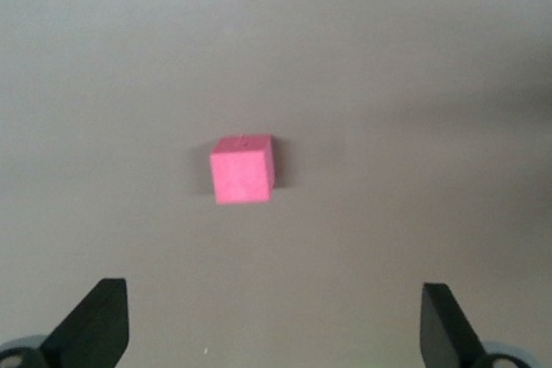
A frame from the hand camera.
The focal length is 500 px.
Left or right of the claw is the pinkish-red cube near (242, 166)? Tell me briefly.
From what I can see, left.
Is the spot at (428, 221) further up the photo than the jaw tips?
Yes.
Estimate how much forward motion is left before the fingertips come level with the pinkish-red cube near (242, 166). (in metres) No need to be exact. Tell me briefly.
Close to 0.38 metres.
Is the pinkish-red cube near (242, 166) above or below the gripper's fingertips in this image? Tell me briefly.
The pinkish-red cube near (242, 166) appears above the gripper's fingertips in the image.
